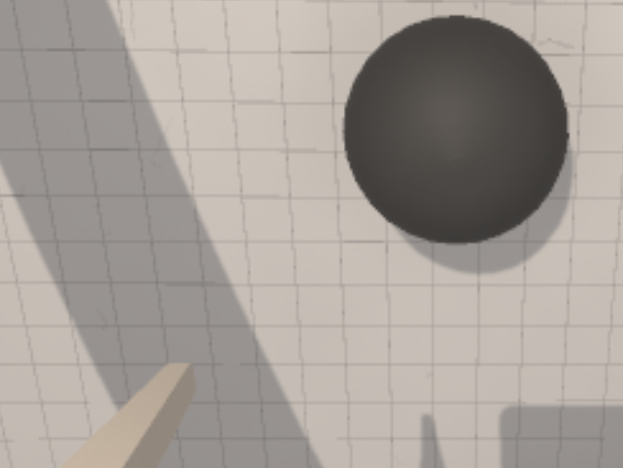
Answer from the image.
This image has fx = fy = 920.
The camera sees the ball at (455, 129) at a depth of 0.239 metres.
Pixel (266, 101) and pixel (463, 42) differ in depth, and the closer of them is pixel (463, 42).
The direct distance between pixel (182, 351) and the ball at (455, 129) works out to 0.156 metres.
